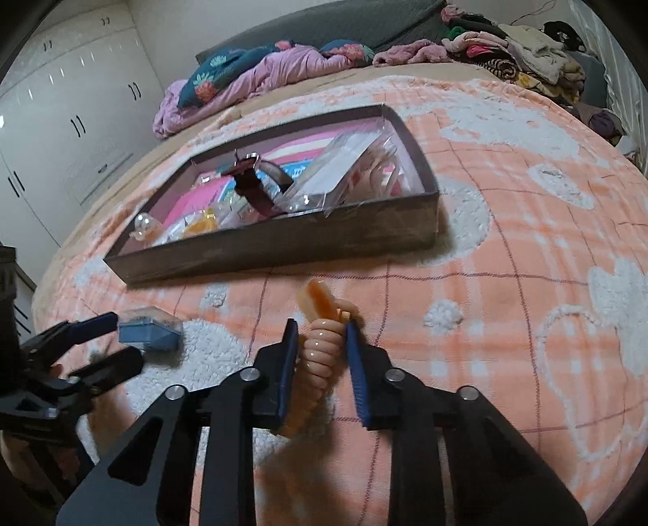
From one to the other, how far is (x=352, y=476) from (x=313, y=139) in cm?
34.1

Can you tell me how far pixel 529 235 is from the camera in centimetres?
11.7

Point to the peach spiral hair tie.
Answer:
(320, 356)

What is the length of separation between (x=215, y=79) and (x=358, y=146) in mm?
1523

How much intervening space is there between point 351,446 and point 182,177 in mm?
381

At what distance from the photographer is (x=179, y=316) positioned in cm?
16.1

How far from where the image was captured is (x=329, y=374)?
10.6 centimetres

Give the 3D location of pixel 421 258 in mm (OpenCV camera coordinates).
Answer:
(58, -5, 137)

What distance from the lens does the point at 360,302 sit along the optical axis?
0.435ft

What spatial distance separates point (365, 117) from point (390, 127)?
4.8 centimetres

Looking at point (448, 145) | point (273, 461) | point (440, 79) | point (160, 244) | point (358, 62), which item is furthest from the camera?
point (358, 62)

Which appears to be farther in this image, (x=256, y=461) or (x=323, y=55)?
(x=323, y=55)

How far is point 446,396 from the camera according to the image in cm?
6.9

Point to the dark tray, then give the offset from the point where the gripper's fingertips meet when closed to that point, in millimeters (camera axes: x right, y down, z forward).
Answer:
[283, 247], offset (-24, -48, 21)

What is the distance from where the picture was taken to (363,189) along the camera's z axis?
0.14m

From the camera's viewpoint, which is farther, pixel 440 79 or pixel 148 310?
pixel 440 79

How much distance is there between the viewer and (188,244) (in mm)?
153

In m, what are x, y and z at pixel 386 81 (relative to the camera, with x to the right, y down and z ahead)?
(0.177, -0.506, 0.526)

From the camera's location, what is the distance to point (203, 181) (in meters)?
0.32
